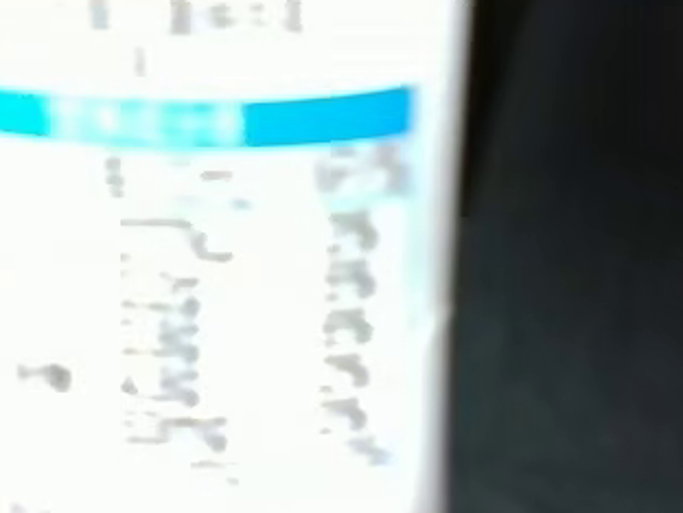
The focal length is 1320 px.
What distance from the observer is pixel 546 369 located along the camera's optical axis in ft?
1.282

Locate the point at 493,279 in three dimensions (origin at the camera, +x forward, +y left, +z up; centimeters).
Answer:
(39.9, -4.6, -0.7)

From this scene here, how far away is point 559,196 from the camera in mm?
405

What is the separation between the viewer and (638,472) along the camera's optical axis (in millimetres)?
382

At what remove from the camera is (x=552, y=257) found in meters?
0.400

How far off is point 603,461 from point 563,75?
12.0 cm

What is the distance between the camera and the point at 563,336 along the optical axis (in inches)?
15.48

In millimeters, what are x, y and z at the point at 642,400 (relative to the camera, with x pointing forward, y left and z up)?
(387, -88, -42)

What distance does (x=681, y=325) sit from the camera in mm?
393

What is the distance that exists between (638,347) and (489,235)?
5.5 centimetres

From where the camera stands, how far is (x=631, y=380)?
1.276 ft

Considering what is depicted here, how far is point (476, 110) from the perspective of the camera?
413 millimetres

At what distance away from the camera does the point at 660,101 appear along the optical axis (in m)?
0.411

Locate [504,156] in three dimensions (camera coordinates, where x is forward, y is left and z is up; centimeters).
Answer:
(40.9, -5.0, 3.1)
